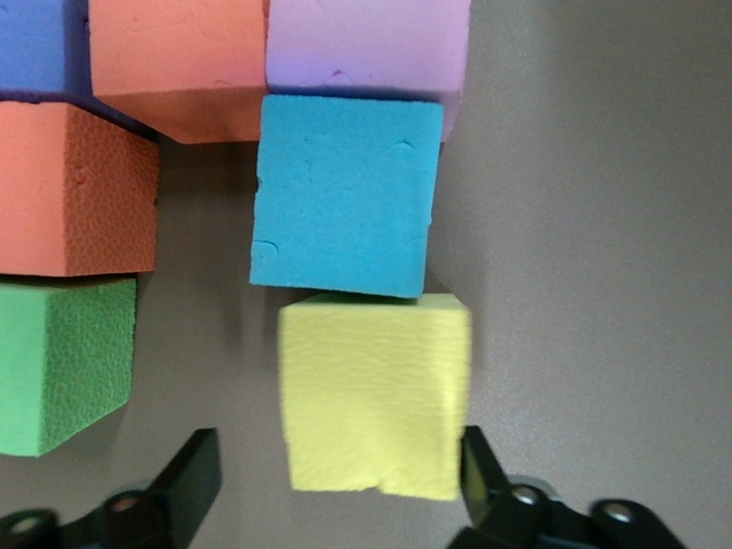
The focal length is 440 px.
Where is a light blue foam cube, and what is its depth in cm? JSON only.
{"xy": [347, 168], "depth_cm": 14.0}
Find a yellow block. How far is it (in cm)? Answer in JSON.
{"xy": [374, 368], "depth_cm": 13.6}
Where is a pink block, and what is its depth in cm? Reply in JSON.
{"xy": [178, 63], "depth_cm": 14.4}
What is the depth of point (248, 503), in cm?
20.8
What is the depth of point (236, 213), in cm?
20.3
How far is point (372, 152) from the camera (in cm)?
13.9
